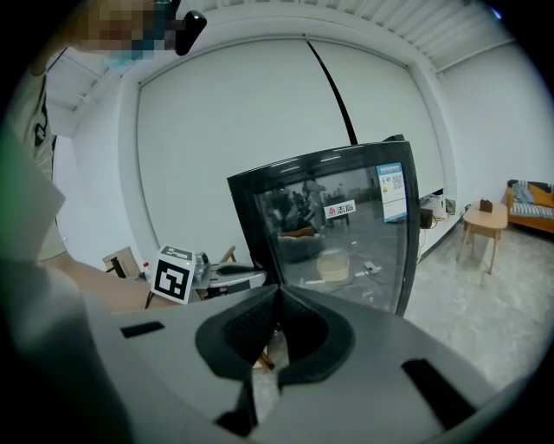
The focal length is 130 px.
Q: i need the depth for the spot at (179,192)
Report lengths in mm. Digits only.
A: 807
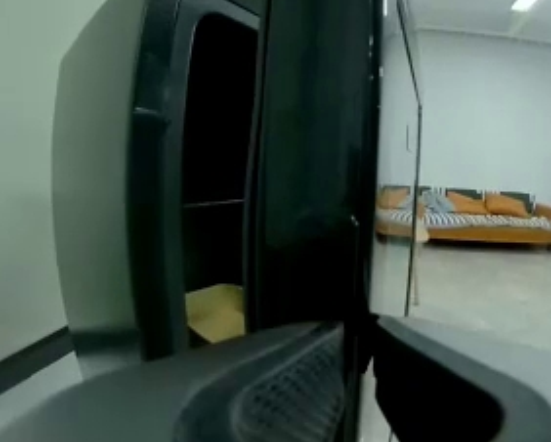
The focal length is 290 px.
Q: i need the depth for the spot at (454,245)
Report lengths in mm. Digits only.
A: 3001
